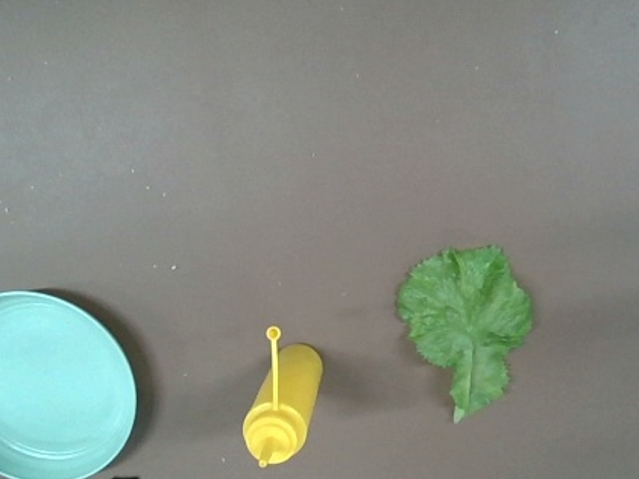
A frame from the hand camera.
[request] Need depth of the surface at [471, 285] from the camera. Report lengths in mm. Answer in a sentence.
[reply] The surface at [471, 285] is at a depth of 529 mm.
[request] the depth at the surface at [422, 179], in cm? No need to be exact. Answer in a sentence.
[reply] The z-distance from the camera to the surface at [422, 179] is 53 cm.
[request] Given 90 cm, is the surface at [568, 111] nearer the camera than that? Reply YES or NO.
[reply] YES
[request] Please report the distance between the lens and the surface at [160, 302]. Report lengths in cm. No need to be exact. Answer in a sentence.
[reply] The z-distance from the camera to the surface at [160, 302] is 57 cm.
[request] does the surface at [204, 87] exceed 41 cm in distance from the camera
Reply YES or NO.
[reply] YES
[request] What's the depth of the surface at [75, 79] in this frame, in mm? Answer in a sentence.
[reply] From the viewpoint of this photo, the surface at [75, 79] is 546 mm away.
